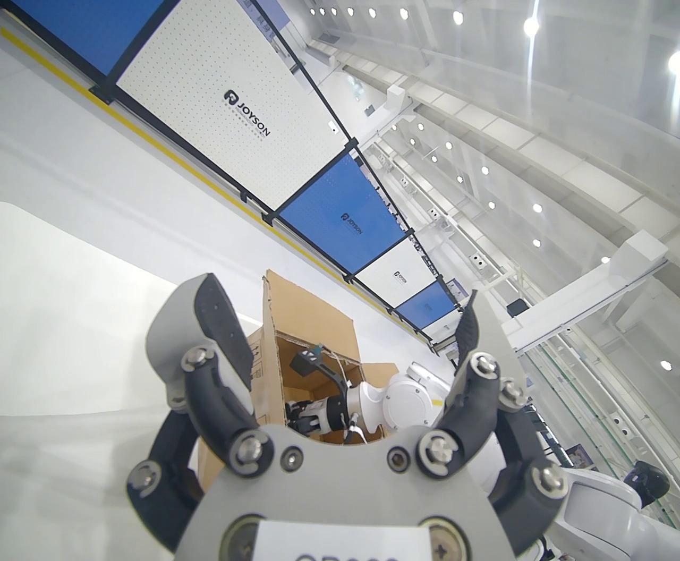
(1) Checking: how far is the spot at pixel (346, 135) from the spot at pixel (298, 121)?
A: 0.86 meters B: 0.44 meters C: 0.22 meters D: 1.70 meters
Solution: B: 0.44 meters
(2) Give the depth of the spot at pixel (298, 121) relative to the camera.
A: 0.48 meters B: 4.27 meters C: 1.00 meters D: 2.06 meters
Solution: D: 2.06 meters
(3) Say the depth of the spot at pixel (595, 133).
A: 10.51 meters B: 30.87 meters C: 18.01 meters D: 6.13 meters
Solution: D: 6.13 meters
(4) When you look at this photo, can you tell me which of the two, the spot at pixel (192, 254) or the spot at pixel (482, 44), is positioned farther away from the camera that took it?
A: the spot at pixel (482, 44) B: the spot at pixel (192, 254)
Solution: A: the spot at pixel (482, 44)
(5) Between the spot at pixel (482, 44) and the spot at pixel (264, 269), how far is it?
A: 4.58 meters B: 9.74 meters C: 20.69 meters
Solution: B: 9.74 meters
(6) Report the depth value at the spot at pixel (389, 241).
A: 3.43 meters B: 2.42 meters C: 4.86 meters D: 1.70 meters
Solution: A: 3.43 meters
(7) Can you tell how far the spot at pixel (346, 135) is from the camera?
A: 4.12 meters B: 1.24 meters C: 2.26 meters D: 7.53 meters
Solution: C: 2.26 meters
